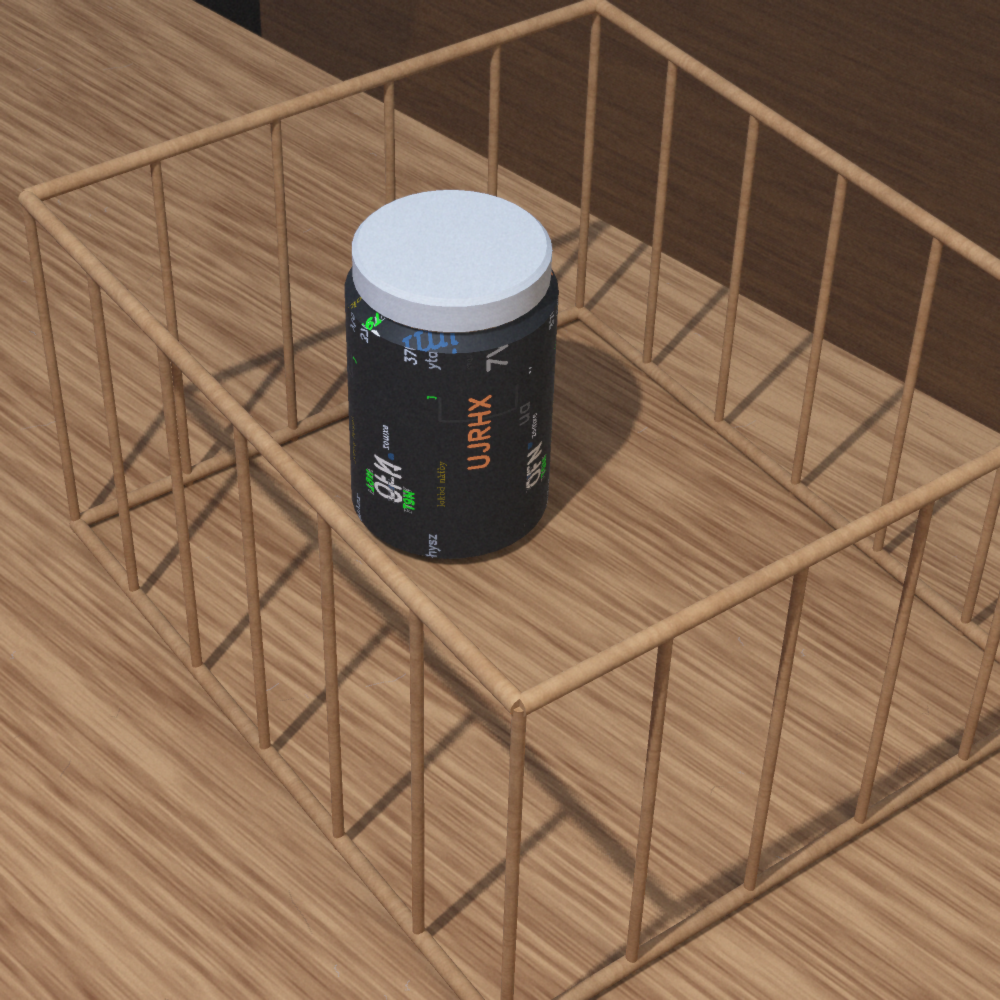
**Question:** Check which of point (349, 254) and the jar seen at (450, 372) is farther from the camera.
**Answer:** point (349, 254)

**Question:** Estimate how far from the lens point (886, 60) is. Measure in centimetres. Leave out the unit.
**Answer:** 288.8

**Question:** I'd like the distance from the camera to point (826, 45). Measure in centimetres. Leave out the unit.
**Answer:** 291.5

**Question:** distance from camera to point (671, 87) (centimetres)? Leave out the unit.
**Answer:** 79.6

